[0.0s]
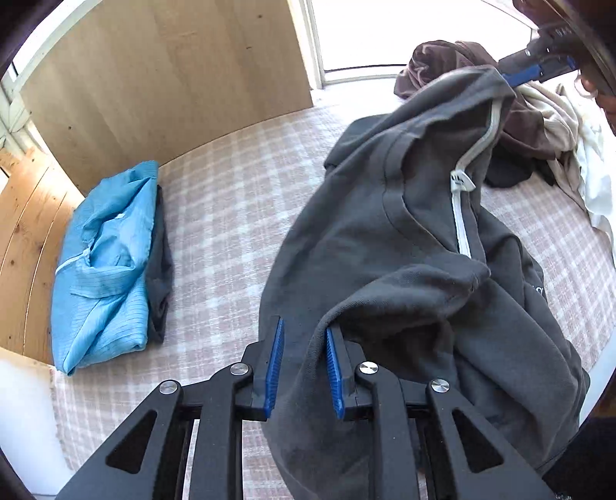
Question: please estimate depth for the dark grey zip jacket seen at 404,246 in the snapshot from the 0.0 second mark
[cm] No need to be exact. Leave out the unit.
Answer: 14

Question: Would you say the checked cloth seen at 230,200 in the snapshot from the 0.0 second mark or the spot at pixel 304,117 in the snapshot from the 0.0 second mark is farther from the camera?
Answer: spot at pixel 304,117 in the snapshot from the 0.0 second mark

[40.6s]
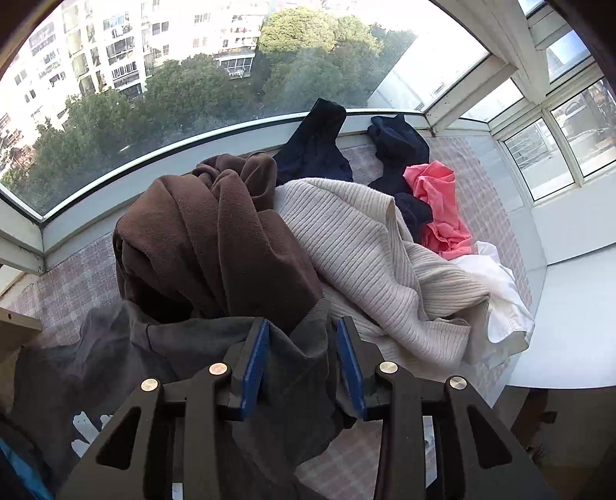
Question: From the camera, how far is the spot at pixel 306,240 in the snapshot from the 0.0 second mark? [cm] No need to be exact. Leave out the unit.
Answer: 17

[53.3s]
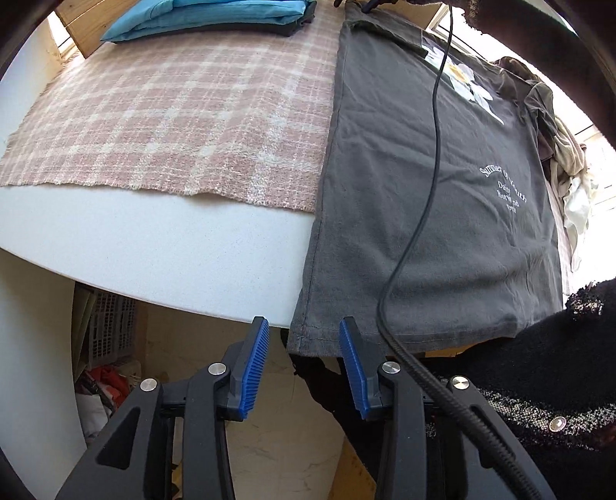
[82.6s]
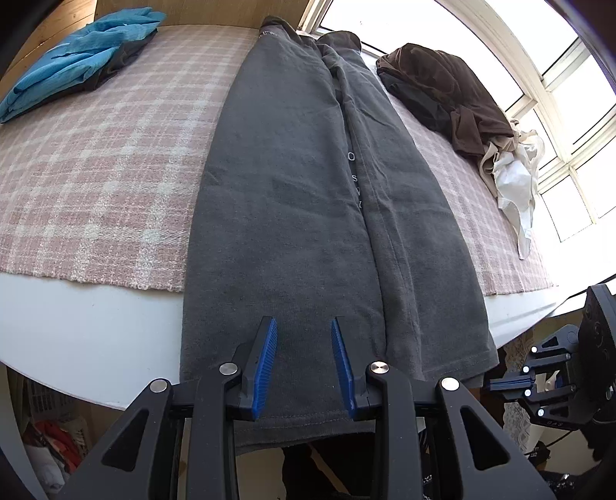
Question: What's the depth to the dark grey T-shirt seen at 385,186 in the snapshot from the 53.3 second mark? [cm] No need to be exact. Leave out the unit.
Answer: 17

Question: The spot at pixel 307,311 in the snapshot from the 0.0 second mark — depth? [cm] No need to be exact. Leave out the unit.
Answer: 16

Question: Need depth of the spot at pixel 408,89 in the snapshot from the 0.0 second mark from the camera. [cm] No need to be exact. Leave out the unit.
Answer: 34

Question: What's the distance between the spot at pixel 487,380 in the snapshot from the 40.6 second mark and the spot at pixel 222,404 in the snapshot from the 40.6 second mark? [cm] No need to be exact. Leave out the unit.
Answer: 70

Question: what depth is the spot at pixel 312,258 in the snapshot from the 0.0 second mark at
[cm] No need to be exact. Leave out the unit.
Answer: 17

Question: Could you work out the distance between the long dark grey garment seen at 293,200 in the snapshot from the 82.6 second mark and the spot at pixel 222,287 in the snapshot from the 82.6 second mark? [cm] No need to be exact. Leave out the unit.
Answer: 8

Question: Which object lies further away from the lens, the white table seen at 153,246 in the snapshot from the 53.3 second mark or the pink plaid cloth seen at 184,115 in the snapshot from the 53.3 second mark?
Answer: pink plaid cloth

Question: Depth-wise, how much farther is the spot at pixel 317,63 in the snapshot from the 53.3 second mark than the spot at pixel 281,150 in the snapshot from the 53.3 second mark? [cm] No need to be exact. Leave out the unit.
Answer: 3

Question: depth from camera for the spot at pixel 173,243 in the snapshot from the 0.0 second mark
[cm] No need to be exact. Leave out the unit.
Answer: 27

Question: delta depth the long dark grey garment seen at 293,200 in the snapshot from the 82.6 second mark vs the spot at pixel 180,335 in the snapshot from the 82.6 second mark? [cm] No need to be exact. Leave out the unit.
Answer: 5

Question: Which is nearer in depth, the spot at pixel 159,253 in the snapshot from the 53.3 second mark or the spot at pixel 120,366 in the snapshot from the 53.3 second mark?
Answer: spot at pixel 159,253 in the snapshot from the 53.3 second mark

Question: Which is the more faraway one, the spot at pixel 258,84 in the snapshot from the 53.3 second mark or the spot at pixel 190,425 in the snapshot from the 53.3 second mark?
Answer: spot at pixel 258,84 in the snapshot from the 53.3 second mark

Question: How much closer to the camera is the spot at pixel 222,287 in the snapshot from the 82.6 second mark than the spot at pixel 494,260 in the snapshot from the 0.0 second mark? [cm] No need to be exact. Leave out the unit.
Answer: 3

